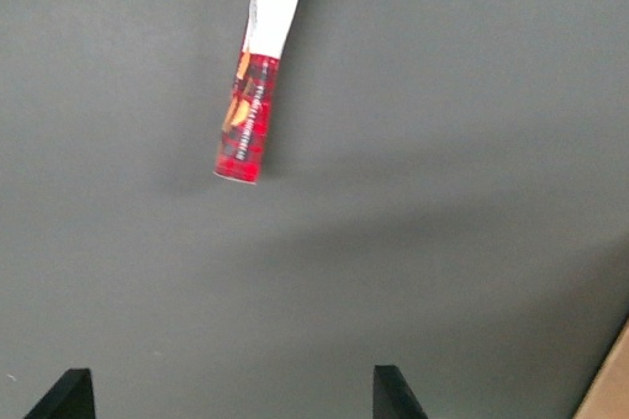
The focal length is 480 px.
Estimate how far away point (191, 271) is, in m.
0.586
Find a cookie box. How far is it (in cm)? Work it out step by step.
Position in the image: (263, 64)
Edge pixels: (239, 58), (279, 67)
Apparent span = sqrt((279 - 239)^2 + (67 - 58)^2) = 41 px
Physical span: about 3.8 cm
Distance = focal length * physical span / apparent span = 480 * 3.8 / 41 = 44.5 cm
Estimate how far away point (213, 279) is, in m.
0.589
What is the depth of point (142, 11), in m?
0.499
